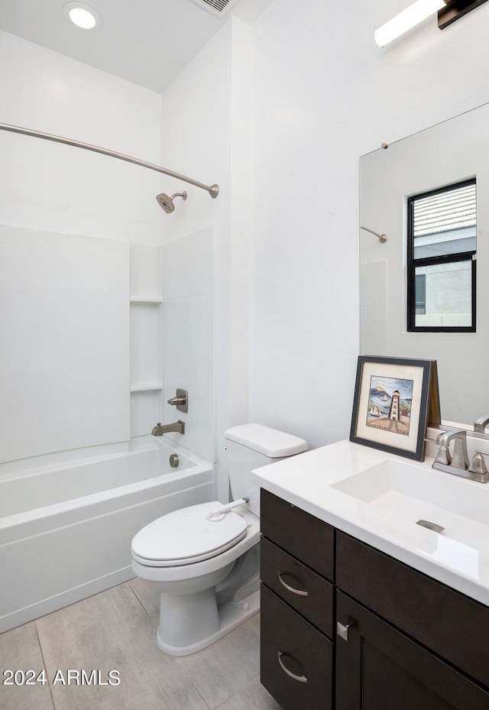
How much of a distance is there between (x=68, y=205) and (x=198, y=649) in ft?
8.09

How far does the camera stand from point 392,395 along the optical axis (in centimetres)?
127

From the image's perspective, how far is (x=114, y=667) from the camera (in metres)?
1.39

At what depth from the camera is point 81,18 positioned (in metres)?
1.96

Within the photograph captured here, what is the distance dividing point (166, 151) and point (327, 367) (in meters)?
2.02

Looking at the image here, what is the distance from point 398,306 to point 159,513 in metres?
1.56

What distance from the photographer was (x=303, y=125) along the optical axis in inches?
66.7

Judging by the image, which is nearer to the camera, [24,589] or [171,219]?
[24,589]

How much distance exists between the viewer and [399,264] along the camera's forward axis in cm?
132

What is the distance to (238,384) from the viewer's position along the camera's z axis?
204cm

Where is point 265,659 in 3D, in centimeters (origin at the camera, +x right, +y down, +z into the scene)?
(7, 95, 115)

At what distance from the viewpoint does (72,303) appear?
7.57 feet

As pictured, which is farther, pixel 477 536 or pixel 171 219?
pixel 171 219

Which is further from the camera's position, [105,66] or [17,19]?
[105,66]

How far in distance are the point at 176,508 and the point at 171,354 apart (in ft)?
3.25

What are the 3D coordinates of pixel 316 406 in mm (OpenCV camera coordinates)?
(326, 231, 1671)

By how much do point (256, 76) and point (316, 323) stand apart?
1.41m

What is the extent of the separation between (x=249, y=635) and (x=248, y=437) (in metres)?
0.81

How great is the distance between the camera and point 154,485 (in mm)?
1925

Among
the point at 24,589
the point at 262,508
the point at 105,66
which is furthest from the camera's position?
the point at 105,66

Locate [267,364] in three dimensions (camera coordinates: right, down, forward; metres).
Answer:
(0.12, 0.05, 1.96)

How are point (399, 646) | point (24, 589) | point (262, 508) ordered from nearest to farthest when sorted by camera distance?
point (399, 646) < point (262, 508) < point (24, 589)

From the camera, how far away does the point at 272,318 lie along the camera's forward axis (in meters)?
1.91
